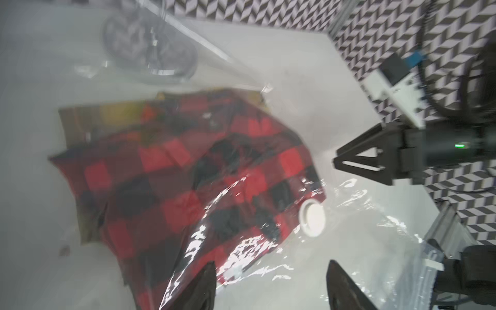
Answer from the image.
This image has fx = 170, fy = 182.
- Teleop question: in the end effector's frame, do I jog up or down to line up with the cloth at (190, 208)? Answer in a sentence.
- In the gripper's frame, pointing straight at the cloth at (190, 208) requires the gripper to move down.
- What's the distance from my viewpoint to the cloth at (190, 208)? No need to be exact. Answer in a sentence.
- The cloth at (190, 208) lies at roughly 21 cm from the camera.
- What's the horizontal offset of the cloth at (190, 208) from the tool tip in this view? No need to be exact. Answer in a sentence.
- The left/right displacement of the cloth at (190, 208) relative to the tool tip is 8 cm to the left.
